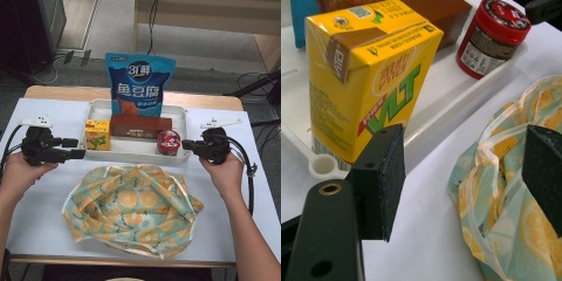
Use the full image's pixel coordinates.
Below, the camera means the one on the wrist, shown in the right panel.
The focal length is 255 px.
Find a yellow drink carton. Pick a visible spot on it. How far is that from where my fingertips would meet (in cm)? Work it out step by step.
Where the fingertips would meet: pixel (461, 145), depth ≈ 11.2 cm
Yellow drink carton: pixel (367, 70), depth ≈ 11.7 cm
Ahead = object depth - fingertip depth = 11.7 - 11.2 = 0.5 cm
Right of the fingertips ≈ -4.3 cm
Down from the fingertips ≈ -3.4 cm
Straight-line distance = √(ahead² + right² + down²) = √(0.5² + (-4.3)² + (-3.4)²) = 5.5 cm
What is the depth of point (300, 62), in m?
0.243
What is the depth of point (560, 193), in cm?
7.7
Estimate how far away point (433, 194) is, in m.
0.210
